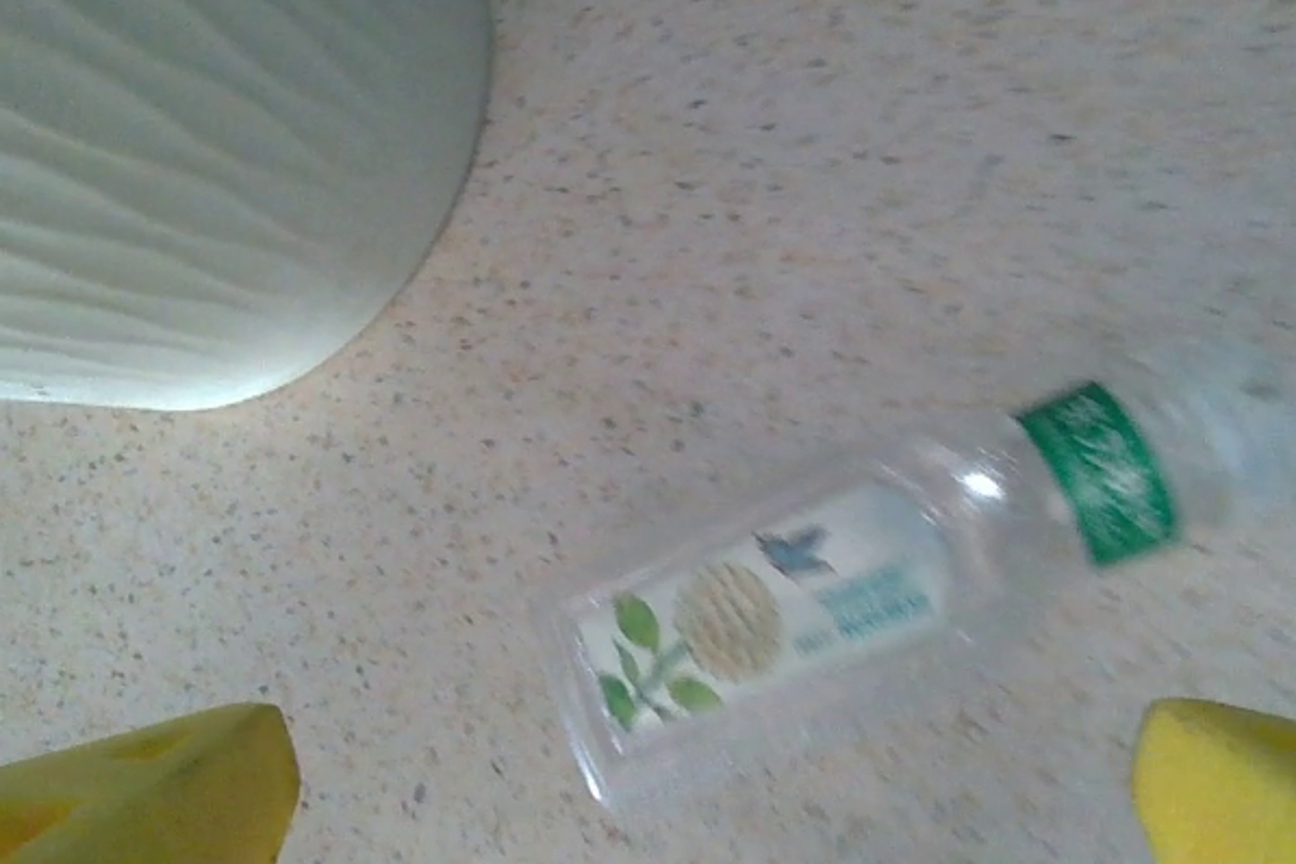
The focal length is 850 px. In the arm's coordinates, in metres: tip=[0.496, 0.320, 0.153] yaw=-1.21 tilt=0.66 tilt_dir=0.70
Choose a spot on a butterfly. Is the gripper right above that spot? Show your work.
Butterfly: at (793, 556)
Going straight down, the gripper lands at: (809, 664)
Gap right in the picture: about -0.003 m
Gap up in the picture: about 0.021 m
Picture right, in the arm's axes = (cos(yaw), sin(yaw)) = (cos(-1.21), sin(-1.21)) = (0.353, -0.936)
Picture up, in the arm's axes = (-sin(yaw), cos(yaw)) = (0.936, 0.353)
Move = gap right * picture right + gap up * picture up = -0.003 * (0.353, -0.936) + 0.021 * (0.936, 0.353) = (0.019, 0.010) m
New position = tip + move = (0.496, 0.320) + (0.019, 0.010) = (0.515, 0.330) m
Length of the move = sqrt(0.019^2 + 0.010^2) = 0.021 m
Lined up (within 0.02 m)? 0.021 >= 0.02, so no
